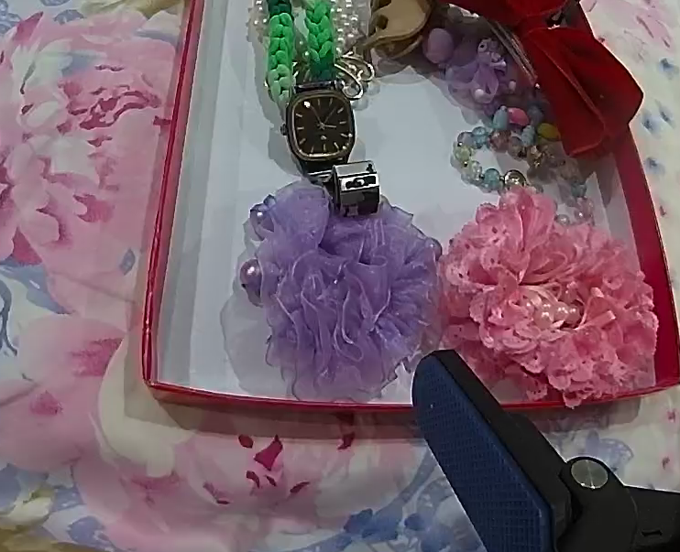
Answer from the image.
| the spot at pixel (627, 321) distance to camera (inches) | 7.8 |
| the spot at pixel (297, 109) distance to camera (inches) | 8.8 |
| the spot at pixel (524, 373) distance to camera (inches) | 7.6 |
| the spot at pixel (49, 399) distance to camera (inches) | 7.1 |
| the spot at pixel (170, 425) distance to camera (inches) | 7.4 |
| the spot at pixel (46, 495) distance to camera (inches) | 6.8 |
